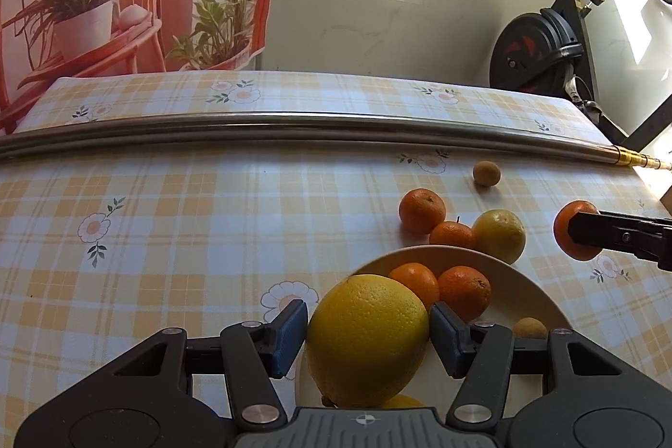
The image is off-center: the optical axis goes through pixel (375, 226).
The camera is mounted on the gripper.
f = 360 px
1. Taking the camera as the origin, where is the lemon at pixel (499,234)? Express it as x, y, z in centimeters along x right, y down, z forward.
(10.2, 0.9, 26.2)
